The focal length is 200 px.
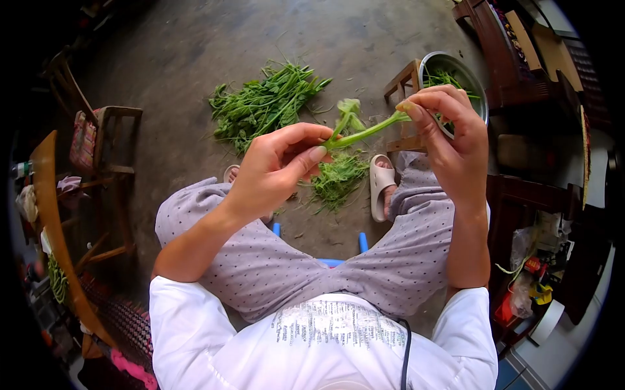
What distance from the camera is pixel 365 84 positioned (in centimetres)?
69.4

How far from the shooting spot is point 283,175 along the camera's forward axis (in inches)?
7.17

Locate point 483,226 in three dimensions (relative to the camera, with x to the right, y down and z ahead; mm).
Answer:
(193, 36, 163)

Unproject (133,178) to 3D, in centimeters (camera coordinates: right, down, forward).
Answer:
(-89.8, -8.3, 70.4)

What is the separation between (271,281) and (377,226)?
0.559 meters

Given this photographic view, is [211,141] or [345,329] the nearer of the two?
[345,329]

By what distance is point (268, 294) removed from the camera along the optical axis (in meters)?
0.381

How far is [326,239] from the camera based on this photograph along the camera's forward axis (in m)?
0.786

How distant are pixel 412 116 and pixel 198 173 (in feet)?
2.565

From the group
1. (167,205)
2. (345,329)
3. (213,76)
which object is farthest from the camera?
(213,76)

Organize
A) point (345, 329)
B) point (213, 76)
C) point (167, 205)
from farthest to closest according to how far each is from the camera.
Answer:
point (213, 76)
point (167, 205)
point (345, 329)

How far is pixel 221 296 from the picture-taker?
0.341m

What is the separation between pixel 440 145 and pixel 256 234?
389 mm

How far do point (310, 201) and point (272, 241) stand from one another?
13.73 inches

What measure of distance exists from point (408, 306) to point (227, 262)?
0.382 metres

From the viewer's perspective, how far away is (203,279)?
12.34 inches

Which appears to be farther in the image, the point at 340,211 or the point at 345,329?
the point at 340,211

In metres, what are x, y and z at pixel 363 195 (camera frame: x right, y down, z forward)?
(0.201, 0.003, 0.775)

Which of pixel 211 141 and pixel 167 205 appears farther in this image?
pixel 211 141

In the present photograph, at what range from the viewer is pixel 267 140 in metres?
0.179

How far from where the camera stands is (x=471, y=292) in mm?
219

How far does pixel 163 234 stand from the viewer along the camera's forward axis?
275 millimetres

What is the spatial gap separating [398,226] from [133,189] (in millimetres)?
1138
